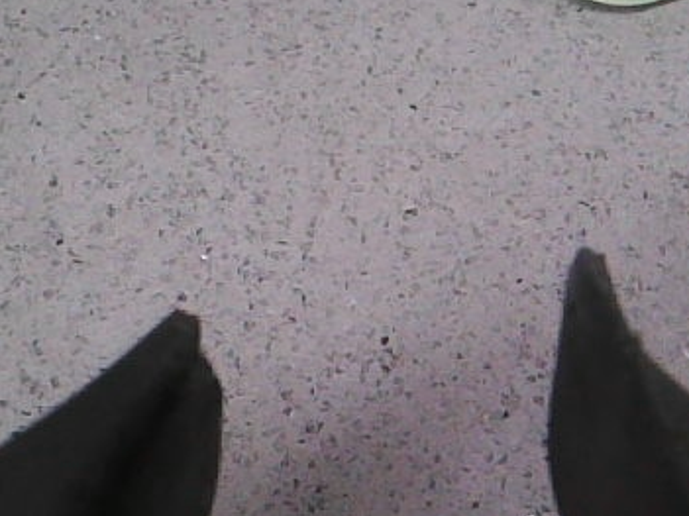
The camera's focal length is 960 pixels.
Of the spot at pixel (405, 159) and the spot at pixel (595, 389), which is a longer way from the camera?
spot at pixel (405, 159)
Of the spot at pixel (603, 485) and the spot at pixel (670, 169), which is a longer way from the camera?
spot at pixel (670, 169)
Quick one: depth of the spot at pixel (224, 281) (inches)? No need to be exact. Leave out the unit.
11
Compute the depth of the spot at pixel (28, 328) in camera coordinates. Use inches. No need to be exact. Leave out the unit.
11
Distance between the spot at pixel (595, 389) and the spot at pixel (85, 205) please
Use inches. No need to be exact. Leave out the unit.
9
